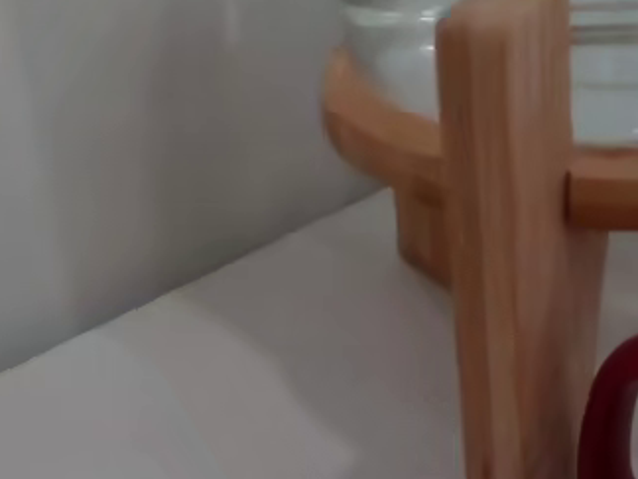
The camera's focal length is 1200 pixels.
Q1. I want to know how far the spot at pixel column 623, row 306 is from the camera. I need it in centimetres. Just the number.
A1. 38.9

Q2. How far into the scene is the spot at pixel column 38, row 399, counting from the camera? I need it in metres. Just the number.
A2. 0.377

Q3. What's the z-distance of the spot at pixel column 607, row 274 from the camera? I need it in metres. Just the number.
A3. 0.408

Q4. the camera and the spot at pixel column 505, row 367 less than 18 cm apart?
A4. No.

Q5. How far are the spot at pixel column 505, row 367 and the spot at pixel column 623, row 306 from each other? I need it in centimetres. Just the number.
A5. 16.3

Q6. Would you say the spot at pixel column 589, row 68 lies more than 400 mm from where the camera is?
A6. No.

